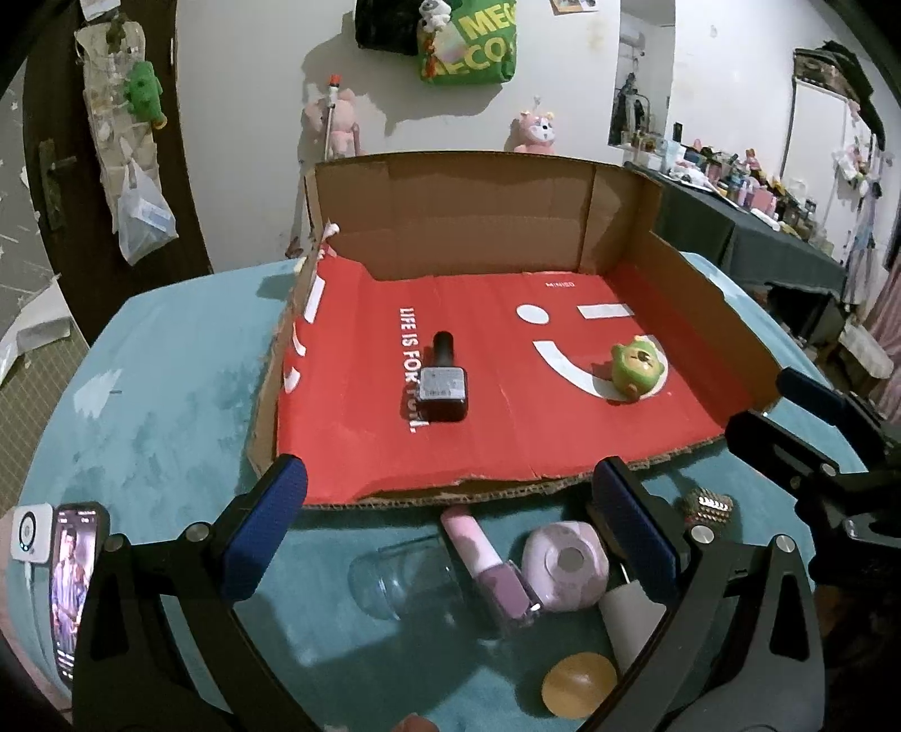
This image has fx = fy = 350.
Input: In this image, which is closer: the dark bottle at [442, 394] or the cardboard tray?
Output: the dark bottle
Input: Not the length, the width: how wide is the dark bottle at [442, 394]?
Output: 31 mm
